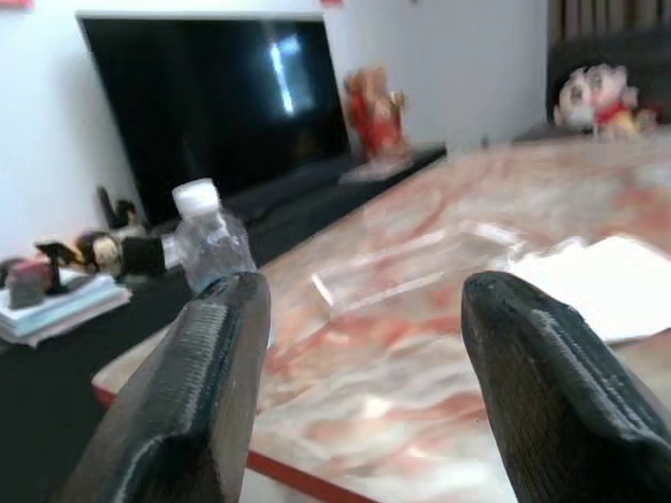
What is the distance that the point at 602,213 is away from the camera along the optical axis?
477mm

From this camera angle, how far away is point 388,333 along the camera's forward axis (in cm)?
34.5

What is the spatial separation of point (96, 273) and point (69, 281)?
0.270 m

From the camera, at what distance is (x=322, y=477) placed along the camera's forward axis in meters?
0.230

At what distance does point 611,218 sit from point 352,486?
15.21 inches

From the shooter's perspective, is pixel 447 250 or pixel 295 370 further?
pixel 447 250

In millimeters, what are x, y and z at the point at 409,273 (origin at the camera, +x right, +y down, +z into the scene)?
(68, 20, 439)

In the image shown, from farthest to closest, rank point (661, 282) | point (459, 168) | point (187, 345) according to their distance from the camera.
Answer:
1. point (459, 168)
2. point (661, 282)
3. point (187, 345)

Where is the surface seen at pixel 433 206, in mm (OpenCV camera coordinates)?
(134, -63, 647)

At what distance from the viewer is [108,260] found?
1.261 metres

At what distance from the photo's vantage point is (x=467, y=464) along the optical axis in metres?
0.215

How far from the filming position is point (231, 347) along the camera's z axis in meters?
0.066

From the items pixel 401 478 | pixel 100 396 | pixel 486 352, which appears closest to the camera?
pixel 486 352

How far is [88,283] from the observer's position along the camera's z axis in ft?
3.266

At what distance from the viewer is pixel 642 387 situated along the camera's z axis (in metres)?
0.061

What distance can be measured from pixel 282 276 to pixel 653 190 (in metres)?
0.422

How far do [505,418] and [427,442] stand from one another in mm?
170

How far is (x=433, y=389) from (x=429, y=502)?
7.9 cm

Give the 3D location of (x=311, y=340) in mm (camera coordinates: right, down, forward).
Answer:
(-20, 68, 361)

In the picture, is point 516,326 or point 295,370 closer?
point 516,326

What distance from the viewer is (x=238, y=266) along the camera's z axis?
0.345 metres

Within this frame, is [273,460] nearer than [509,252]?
Yes

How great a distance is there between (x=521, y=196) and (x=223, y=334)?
1.955ft
